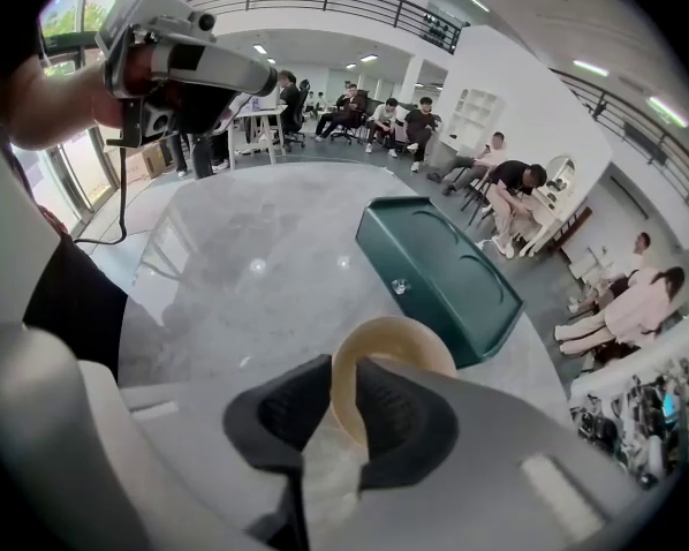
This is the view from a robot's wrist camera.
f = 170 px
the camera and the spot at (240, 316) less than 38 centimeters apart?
Yes.
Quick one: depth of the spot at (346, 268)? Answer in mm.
274
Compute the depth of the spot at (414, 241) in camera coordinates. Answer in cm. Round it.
23
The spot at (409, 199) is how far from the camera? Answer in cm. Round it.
28
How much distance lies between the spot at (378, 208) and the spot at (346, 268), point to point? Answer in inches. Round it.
4
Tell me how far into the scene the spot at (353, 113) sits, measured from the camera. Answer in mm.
2809
